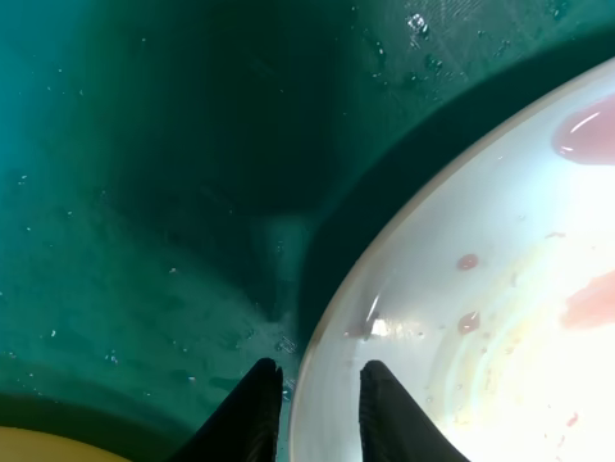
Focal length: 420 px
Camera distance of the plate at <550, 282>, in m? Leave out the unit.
0.097
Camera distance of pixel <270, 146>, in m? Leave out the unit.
0.090
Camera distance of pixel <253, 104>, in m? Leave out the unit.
0.087
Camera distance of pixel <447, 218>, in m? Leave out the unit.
0.091
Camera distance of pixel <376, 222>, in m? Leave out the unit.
0.096
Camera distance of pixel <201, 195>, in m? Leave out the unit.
0.095
